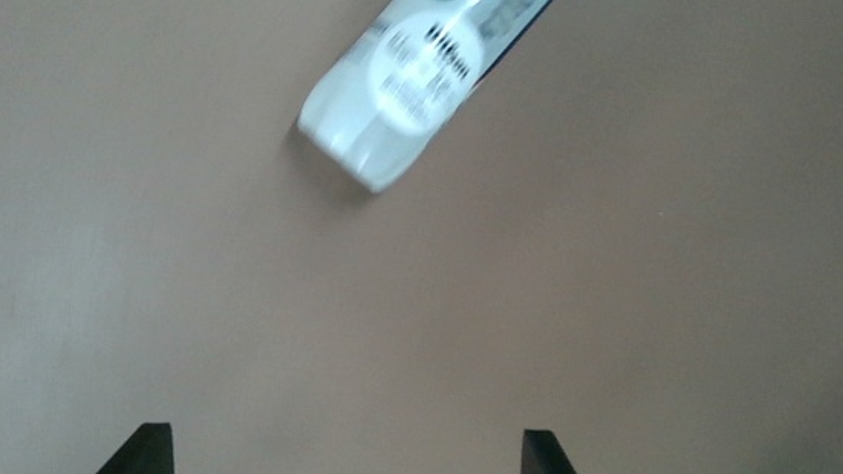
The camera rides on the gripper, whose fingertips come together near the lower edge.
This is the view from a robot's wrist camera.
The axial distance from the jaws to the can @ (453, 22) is 7.1 inches.
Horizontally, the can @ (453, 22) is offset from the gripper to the right.
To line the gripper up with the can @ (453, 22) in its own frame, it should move 1.9 inches to the right and 6.6 inches up.
